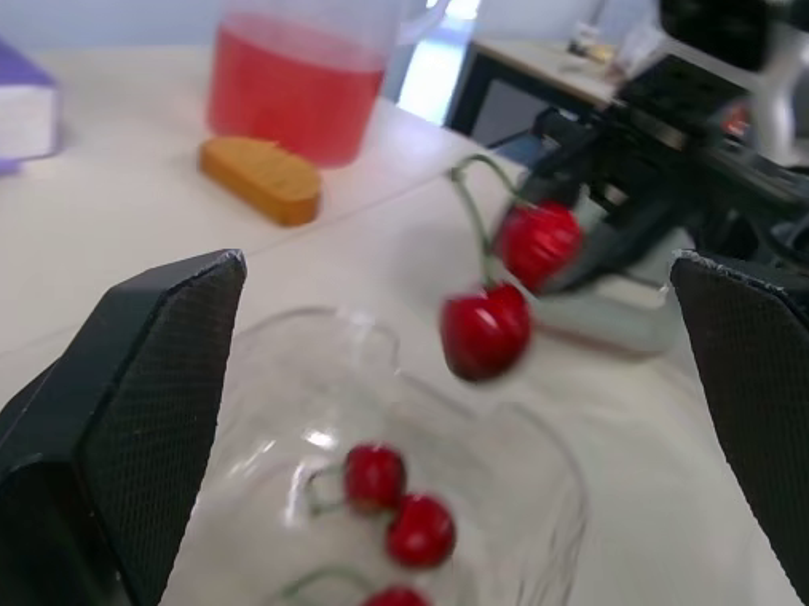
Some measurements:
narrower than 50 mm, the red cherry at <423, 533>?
yes

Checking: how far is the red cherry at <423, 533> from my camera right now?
261 mm

